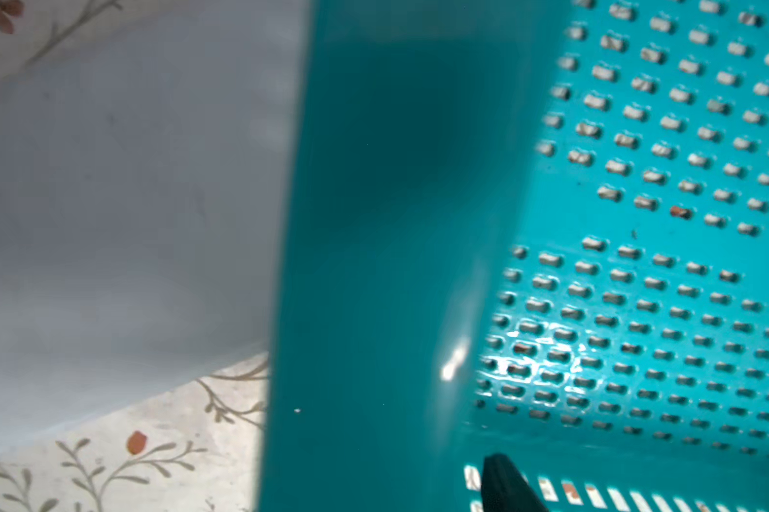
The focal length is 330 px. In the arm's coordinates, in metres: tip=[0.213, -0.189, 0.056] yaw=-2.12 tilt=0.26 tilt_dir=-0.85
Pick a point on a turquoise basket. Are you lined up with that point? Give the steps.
Turquoise basket: at (645, 350)
Spot straight below the gripper: (398, 391)
Error right in the picture: about 0.101 m
Error up in the picture: about 0.016 m
Picture right, in the arm's axes = (cos(yaw), sin(yaw)) = (cos(-2.12), sin(-2.12)) = (-0.522, -0.853)
Picture up, in the arm's axes = (-sin(yaw), cos(yaw)) = (0.853, -0.522)
Move = error right * picture right + error up * picture up = 0.101 * (-0.522, -0.853) + 0.016 * (0.853, -0.522) = (-0.039, -0.095) m
Target = tip + move = (0.213, -0.189) + (-0.039, -0.095) = (0.174, -0.284) m
Distance to move = sqrt((-0.039)^2 + (-0.095)^2) = 0.103 m
Lined up (within 0.02 m)? 0.103 >= 0.02, so no
